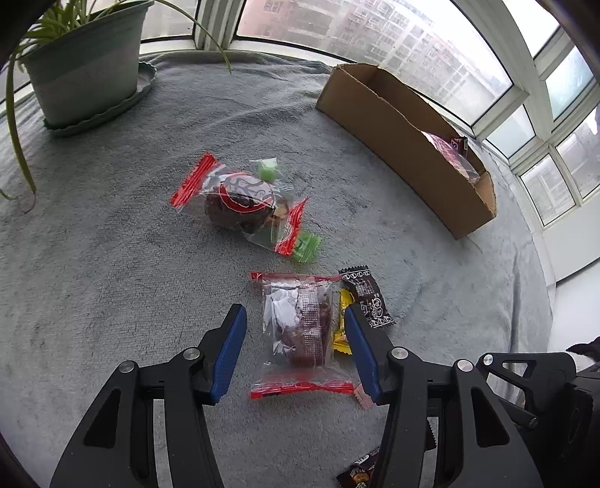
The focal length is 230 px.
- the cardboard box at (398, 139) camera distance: 8.2 in.
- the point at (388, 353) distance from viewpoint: 2.9 in.
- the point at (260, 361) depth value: 4.8 in.
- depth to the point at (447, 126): 10.8 in.
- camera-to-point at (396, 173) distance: 9.5 in.
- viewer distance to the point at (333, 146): 8.7 in.
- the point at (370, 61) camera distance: 13.5 in.
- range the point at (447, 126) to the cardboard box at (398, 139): 6.9 in.
